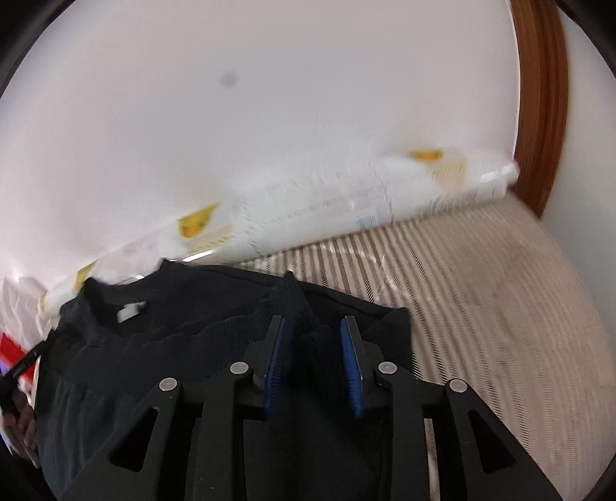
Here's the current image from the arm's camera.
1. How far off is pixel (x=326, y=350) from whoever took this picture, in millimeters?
Looks like 133 millimeters.
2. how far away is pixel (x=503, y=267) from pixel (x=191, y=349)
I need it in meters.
Roughly 0.265 meters in a straight line.
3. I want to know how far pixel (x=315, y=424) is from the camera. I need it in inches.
I'd say 4.4 inches.
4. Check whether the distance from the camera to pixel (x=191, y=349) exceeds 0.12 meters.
yes
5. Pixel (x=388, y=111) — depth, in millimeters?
Around 200 millimeters.
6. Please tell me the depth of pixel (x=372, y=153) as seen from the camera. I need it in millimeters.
Looks like 230 millimeters.
